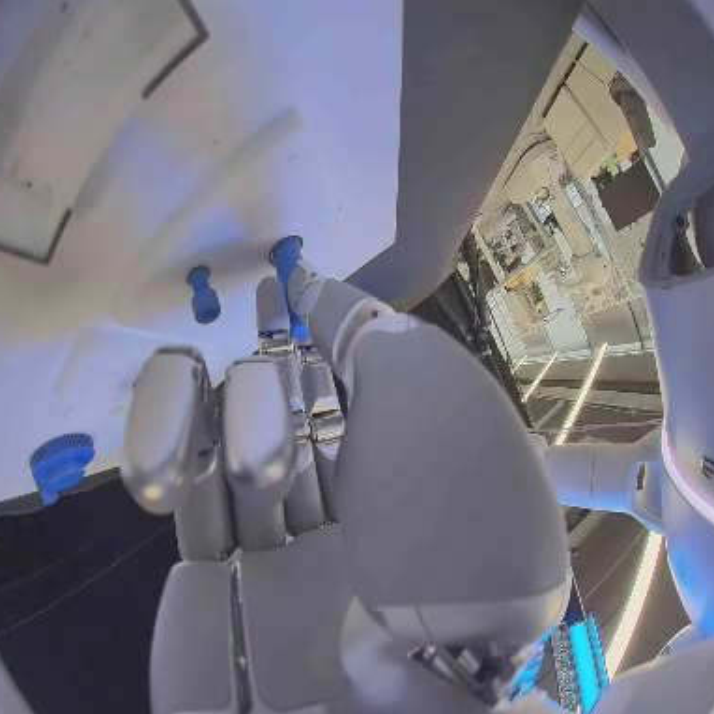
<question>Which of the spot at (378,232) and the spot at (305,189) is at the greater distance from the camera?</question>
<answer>the spot at (378,232)</answer>
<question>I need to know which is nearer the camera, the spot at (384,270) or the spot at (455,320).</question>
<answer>the spot at (384,270)</answer>
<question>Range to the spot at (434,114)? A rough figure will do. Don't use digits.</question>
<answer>twelve centimetres</answer>
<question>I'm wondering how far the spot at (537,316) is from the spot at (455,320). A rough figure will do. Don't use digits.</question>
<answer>three hundred seven centimetres</answer>
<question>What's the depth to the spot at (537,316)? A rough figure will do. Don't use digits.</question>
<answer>two hundred eighty-three centimetres</answer>
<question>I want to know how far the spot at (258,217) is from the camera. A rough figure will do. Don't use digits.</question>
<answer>eleven centimetres</answer>
